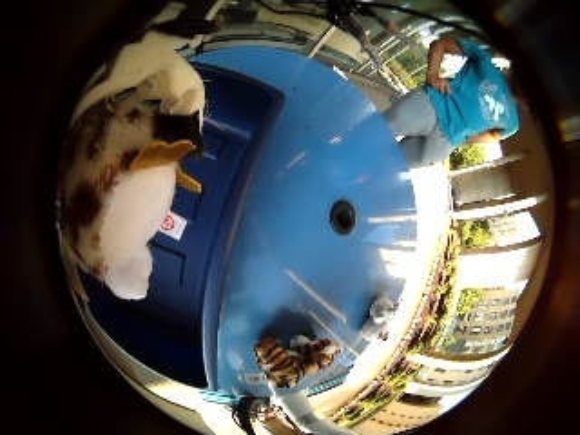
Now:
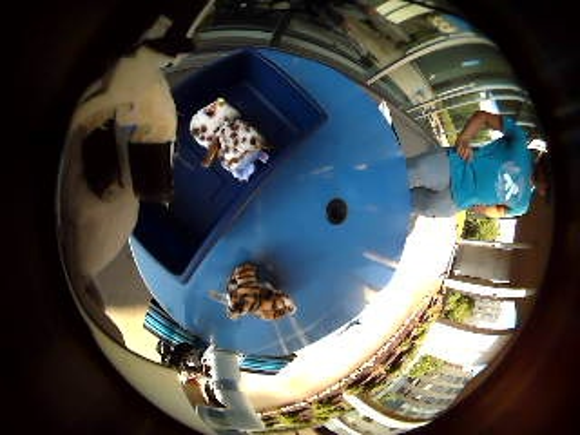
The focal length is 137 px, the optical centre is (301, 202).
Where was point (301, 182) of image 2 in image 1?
[284, 203]
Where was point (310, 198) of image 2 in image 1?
[306, 219]
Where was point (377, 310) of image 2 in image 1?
[405, 269]
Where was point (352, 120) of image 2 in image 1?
[315, 93]
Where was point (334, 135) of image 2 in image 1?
[301, 118]
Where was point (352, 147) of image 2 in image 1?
[329, 126]
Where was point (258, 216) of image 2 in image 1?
[248, 279]
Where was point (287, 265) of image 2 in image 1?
[312, 308]
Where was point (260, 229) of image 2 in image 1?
[259, 292]
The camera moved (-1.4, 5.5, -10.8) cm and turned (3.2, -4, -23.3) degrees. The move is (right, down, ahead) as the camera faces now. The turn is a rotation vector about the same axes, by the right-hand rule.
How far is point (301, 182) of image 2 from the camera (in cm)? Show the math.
Same point in image 1: (284, 203)
Lens distortion: small
Without the rotation = (284, 203) rotated by (-3.2, 4, 23.3) degrees = (293, 206)
Parallax in y = 206 - 182 = 24 px
Pixels from centre = 206 - 202 = 4 px
Depth = (focal length × move down - pixels from centre × move ahead) / parallax = (137 × 5.5 - 4 × (-10.8)) / 24 = (753.5 - (-43.2)) / 24 = 796.7 / 24 = 33.2 cm
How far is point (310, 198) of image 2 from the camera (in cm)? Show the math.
Same point in image 1: (306, 219)
Lens distortion: small
Without the rotation = (306, 219) rotated by (-3.2, 4, 23.3) degrees = (307, 229)
Parallax in y = 229 - 198 = 31 px
Pixels from centre = 229 - 202 = 27 px
Depth = (focal length × move down - pixels from centre × move ahead) / parallax = (137 × 5.5 - 27 × (-10.8)) / 31 = (753.5 - (-291.6)) / 31 = 1045.1 / 31 = 33.7 cm
